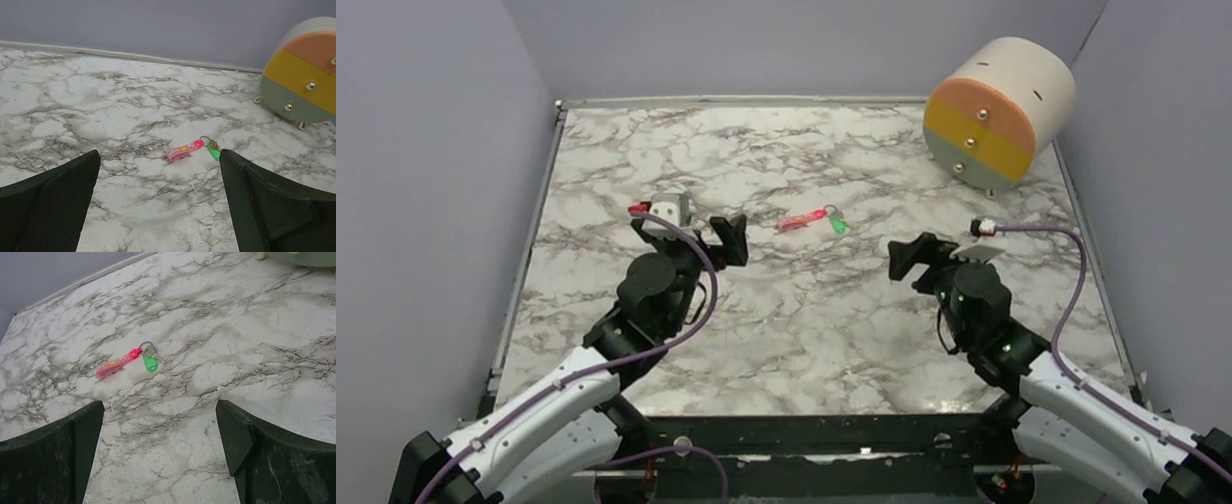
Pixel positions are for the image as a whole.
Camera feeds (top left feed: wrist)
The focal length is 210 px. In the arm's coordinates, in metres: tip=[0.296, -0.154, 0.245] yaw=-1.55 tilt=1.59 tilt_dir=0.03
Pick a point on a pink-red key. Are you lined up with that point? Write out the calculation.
Pink-red key: pixel (184, 150)
Where the gripper would land if lowered vertically: (124, 235)
Offset right in the image ≈ 0.102 m
Offset up in the image ≈ 0.171 m
Image right, in the arm's axes = (cos(yaw), sin(yaw)) = (cos(-1.55), sin(-1.55)) = (0.021, -1.000)
Image up, in the arm's axes = (-sin(yaw), cos(yaw)) = (1.000, 0.021)
Move = offset right · image right + offset up · image up = 0.102 · (0.021, -1.000) + 0.171 · (1.000, 0.021) = (0.173, -0.098) m
Goal = tip + move = (0.296, -0.154) + (0.173, -0.098) = (0.469, -0.252) m
Distance to move = √(0.173² + (-0.098)²) = 0.199 m
Lined up (within 0.02 m)? 0.199 ≥ 0.02, so no
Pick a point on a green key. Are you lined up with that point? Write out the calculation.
Green key: pixel (213, 152)
Where the gripper would land if lowered vertically: (124, 235)
Offset right in the image ≈ 0.175 m
Offset up in the image ≈ 0.180 m
Image right, in the arm's axes = (cos(yaw), sin(yaw)) = (cos(-1.55), sin(-1.55)) = (0.021, -1.000)
Image up, in the arm's axes = (-sin(yaw), cos(yaw)) = (1.000, 0.021)
Move = offset right · image right + offset up · image up = 0.175 · (0.021, -1.000) + 0.180 · (1.000, 0.021) = (0.184, -0.171) m
Goal = tip + move = (0.296, -0.154) + (0.184, -0.171) = (0.480, -0.325) m
Distance to move = √(0.184² + (-0.171)²) = 0.251 m
Lined up (within 0.02 m)? 0.251 ≥ 0.02, so no
